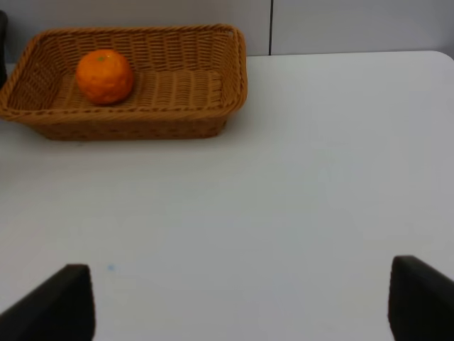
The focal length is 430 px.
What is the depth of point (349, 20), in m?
0.64
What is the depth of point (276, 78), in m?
0.64
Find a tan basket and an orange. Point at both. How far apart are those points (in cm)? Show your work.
Tan basket: at (189, 67), depth ≈ 63.8 cm
Orange: at (104, 76), depth ≈ 55.7 cm
Offset across the image ≈ 10.8 cm
Depth offset = 63.8 − 55.7 = 8.1 cm
Total distance = √(offset across the image² + depth offset²) = √(10.8² + 8.1²) = 13.5 cm
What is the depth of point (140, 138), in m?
0.55
